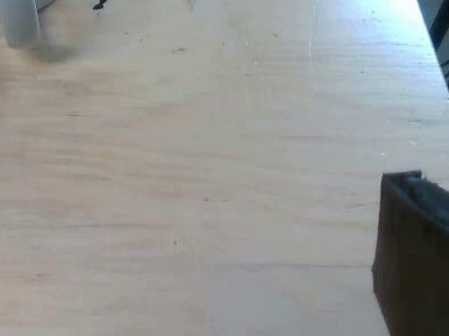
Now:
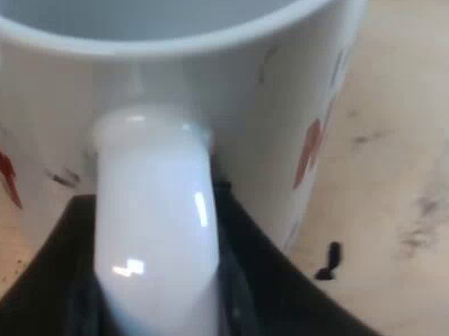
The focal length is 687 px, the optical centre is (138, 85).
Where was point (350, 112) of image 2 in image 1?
out of view
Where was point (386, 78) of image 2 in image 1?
out of view
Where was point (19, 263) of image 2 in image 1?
out of view
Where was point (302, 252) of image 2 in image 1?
out of view
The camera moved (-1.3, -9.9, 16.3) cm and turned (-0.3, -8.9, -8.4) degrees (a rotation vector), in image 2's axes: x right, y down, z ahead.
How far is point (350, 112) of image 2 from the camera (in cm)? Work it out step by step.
Match in image 1: out of view, so can't triangulate
Estimated depth ≈ 23.9 cm
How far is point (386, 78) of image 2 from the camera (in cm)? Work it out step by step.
Match in image 1: out of view, so can't triangulate
Estimated depth ≈ 24.6 cm
